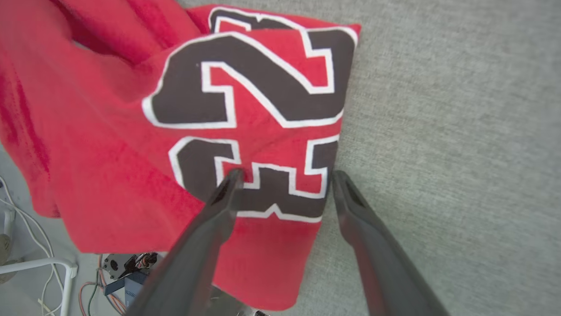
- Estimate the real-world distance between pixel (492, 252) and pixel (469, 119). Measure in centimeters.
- Somewhere around 6.3 cm.
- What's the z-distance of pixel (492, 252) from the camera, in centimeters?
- Maybe 10.0 cm.
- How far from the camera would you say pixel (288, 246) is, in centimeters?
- I'd say 12.1 cm.
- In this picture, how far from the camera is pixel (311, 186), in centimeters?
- Around 10.7 cm.
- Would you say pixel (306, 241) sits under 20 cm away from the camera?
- yep
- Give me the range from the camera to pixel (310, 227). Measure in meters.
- Pixel (310, 227) sits about 0.116 m away.
